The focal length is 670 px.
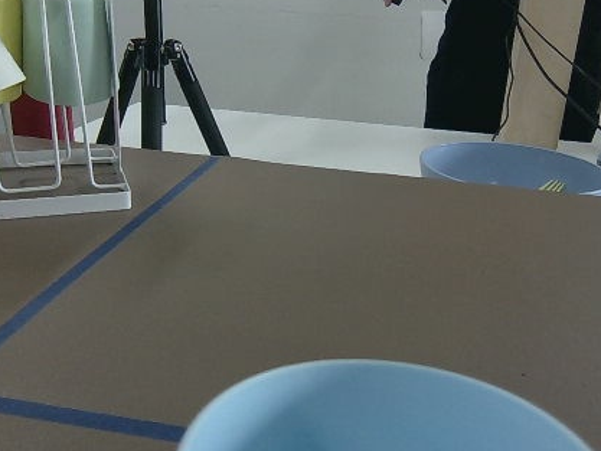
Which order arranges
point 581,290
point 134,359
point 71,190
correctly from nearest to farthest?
point 134,359 < point 581,290 < point 71,190

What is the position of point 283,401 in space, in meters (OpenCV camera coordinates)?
(-0.004, 0.044, 0.168)

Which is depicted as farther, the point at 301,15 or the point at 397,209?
the point at 301,15

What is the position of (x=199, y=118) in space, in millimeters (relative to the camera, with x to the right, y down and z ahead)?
(-130, -137, 869)

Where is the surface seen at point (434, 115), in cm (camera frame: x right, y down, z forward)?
(32.2, -26.3, 160.9)

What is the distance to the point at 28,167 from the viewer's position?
1.943ft

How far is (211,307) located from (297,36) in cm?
219.5

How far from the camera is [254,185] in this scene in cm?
58.1

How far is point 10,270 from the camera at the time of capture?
409 mm

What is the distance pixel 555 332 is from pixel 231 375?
0.181 meters

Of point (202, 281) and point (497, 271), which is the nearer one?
point (202, 281)

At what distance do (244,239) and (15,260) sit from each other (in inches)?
5.78

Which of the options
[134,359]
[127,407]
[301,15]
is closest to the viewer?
[127,407]

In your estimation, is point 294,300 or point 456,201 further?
point 456,201

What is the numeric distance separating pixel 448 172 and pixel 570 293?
0.353 m

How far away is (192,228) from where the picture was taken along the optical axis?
1.587ft

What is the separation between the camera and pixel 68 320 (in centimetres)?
35.6

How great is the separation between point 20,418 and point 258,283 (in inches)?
6.39

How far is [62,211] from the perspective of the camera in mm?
496

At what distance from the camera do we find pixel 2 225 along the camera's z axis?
473 mm

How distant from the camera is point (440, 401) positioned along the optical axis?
0.558 ft

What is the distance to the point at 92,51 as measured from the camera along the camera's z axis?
1.680 feet
